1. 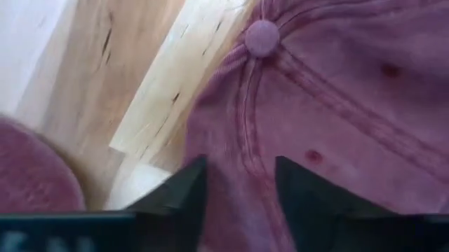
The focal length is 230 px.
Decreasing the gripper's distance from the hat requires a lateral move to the right.
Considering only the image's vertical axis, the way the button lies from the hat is up.
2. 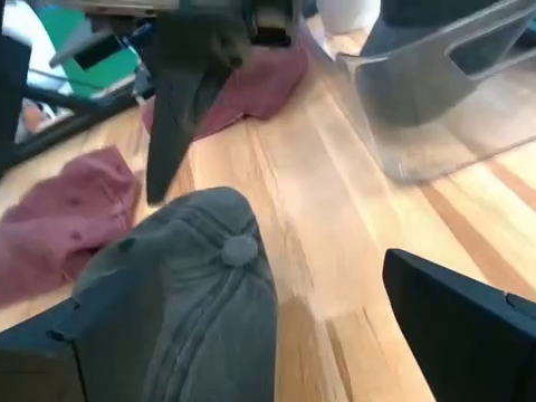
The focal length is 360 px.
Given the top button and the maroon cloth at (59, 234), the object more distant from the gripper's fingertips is the maroon cloth.
